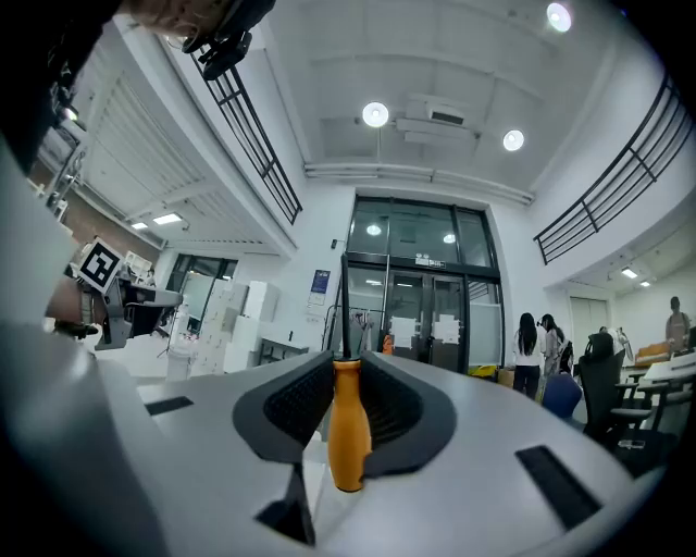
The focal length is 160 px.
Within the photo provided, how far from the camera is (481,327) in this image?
8.679 ft

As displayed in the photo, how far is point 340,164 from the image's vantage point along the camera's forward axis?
136.49 inches

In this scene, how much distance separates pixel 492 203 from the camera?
320.1 centimetres

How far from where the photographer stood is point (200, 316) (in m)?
3.226

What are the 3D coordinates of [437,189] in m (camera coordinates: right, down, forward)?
(2.134, -2.056, 3.472)

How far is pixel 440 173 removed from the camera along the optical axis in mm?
3138

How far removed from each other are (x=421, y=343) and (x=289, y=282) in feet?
8.829

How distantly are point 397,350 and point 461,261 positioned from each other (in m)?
2.285

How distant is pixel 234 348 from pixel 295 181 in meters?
3.600

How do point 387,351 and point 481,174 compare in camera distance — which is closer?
point 387,351

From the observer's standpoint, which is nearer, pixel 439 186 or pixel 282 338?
pixel 282 338

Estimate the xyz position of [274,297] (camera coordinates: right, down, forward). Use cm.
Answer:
(-137.6, 42.3, 285.6)

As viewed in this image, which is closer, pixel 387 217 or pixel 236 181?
pixel 236 181

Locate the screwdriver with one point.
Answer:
(349, 435)

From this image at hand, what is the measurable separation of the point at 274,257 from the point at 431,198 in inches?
154.23

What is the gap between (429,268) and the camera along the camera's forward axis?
121.01 inches

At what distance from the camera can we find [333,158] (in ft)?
13.627

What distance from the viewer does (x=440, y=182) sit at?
3356 mm
